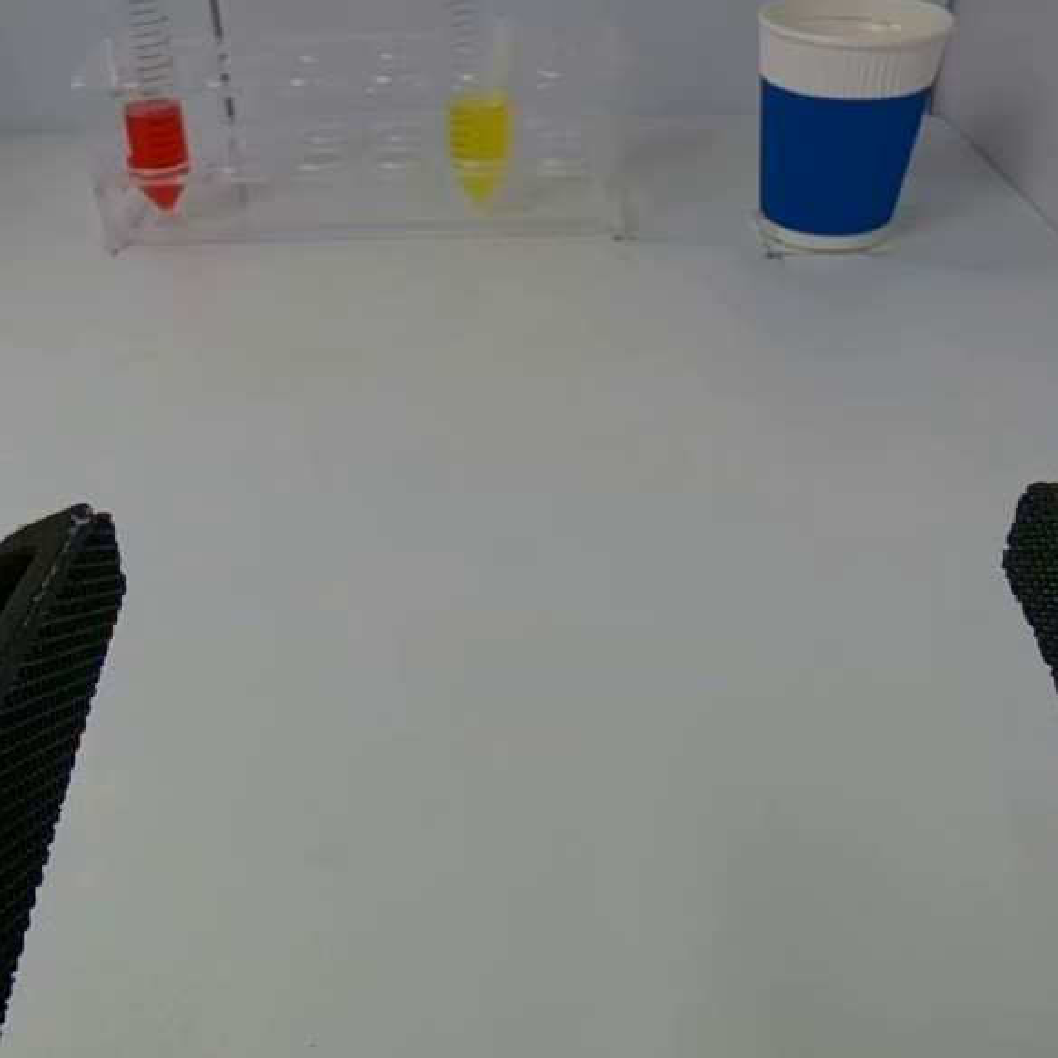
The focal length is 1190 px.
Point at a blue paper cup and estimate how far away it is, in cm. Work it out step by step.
Pixel: (849, 50)
Opposite edges: (762, 122), (918, 122)
Size in the image = 918 − 762 = 156 px
Actual size ≈ 6.2 cm
Distance from the camera = focal length × actual size / size in the image = 1190 × 6.2 / 156 = 47.3 cm
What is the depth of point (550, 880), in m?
0.264
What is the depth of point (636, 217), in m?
0.559
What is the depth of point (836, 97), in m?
0.471
